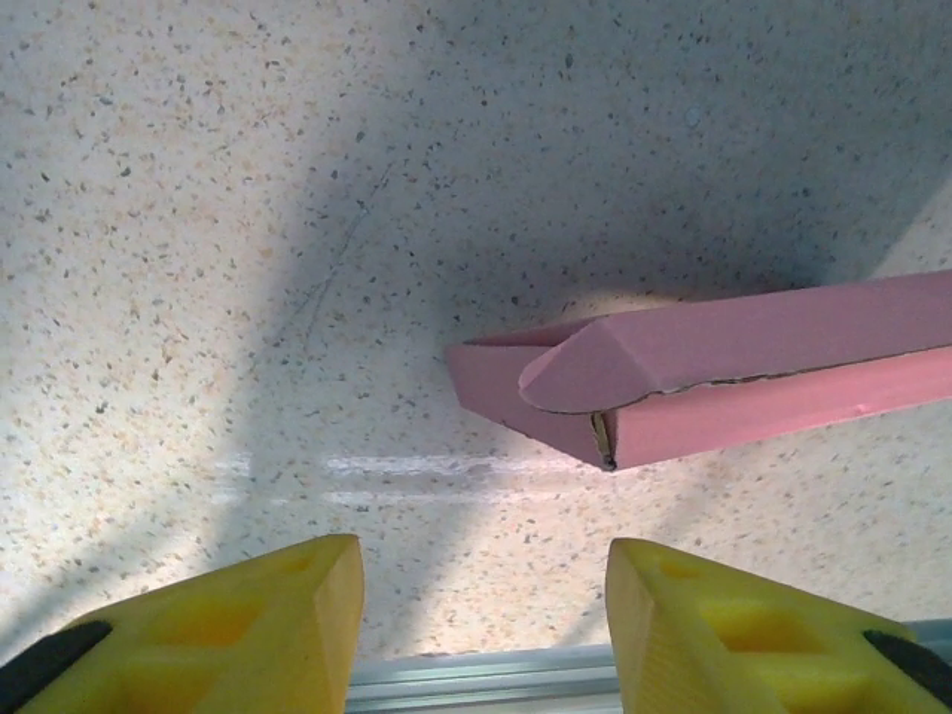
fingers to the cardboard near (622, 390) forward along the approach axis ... 27 mm
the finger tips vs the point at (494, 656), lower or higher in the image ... higher
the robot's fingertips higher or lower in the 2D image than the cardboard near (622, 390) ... lower
